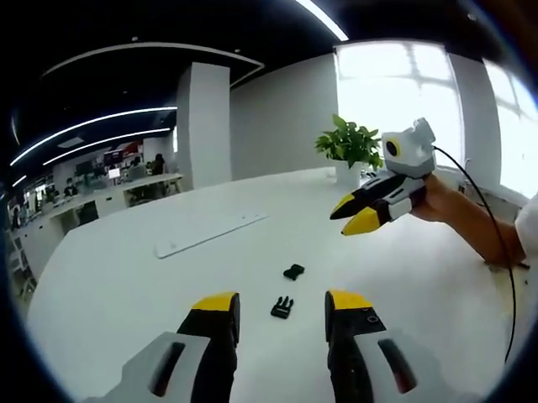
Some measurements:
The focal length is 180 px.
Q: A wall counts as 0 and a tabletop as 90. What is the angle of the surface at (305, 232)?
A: 90 deg.
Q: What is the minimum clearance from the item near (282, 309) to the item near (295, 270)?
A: 4.1 cm.
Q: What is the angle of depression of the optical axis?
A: 16 deg.
